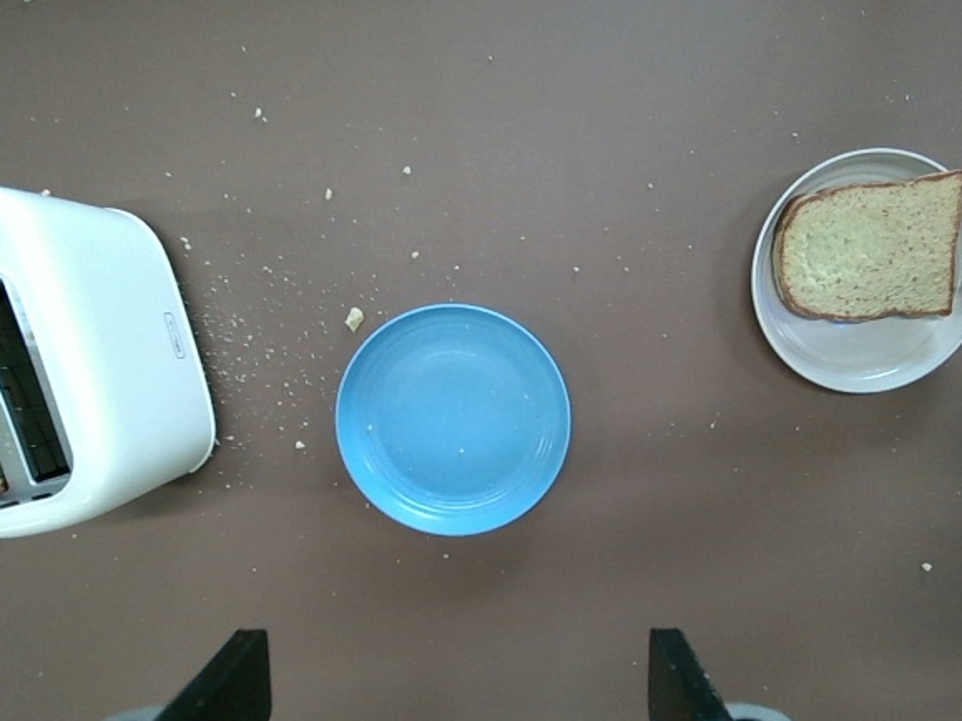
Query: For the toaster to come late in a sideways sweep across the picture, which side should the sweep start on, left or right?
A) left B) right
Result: B) right
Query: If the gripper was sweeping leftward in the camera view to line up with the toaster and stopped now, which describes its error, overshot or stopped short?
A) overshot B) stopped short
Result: B) stopped short
